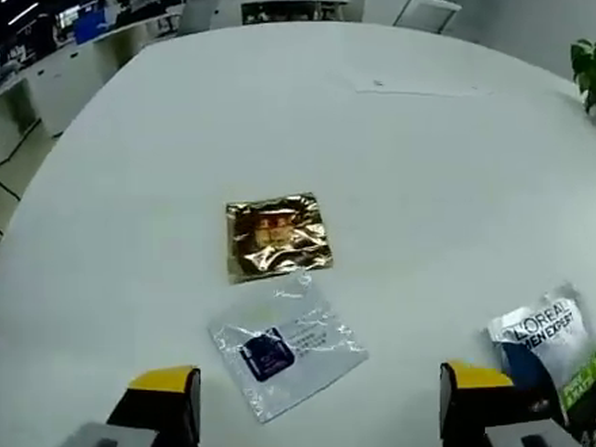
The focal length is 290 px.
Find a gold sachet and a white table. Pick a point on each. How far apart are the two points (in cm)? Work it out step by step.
Gold sachet: pixel (277, 236), depth ≈ 18.6 cm
White table: pixel (447, 184), depth ≈ 22.8 cm
Gap across the image ≈ 14.7 cm
Depth gap = 22.8 - 18.6 = 4.2 cm
Straight-line distance = √(gap across the image² + depth gap²) = √(14.7² + 4.2²) = 15.3 cm
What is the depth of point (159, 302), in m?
0.151
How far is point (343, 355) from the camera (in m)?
0.140
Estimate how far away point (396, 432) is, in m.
0.114
